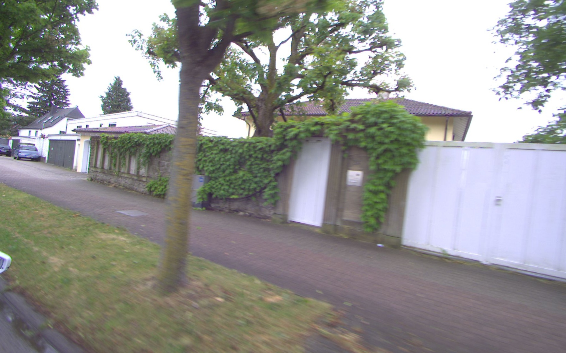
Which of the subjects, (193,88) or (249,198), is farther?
(249,198)

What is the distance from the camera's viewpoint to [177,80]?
2.97m

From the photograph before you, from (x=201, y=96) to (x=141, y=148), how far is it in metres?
9.40

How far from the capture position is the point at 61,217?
615cm

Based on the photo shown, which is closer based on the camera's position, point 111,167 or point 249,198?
point 249,198

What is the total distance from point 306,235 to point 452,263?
2848 millimetres

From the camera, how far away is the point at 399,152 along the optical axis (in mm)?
5857

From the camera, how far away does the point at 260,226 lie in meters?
6.86

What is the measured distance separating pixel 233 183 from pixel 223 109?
801 cm

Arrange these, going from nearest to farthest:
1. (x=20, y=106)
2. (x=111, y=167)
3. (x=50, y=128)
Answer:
1. (x=111, y=167)
2. (x=50, y=128)
3. (x=20, y=106)

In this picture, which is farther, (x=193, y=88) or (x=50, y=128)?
(x=50, y=128)

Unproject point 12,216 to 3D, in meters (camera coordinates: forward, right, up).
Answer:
(5.93, -5.54, -0.63)

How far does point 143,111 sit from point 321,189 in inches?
1158

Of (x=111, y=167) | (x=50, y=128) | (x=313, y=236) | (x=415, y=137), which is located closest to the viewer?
(x=415, y=137)

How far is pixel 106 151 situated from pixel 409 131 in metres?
13.3

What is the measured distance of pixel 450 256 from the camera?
5758mm

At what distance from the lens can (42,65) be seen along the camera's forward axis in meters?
11.7

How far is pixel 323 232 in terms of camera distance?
22.3 feet

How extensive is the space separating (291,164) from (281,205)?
104cm

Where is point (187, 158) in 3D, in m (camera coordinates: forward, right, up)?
(3.02, -1.01, 0.26)

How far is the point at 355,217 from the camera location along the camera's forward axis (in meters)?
6.57

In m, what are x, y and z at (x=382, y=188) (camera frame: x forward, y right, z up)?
(6.03, 2.04, -0.08)

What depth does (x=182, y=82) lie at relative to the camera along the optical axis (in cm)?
297
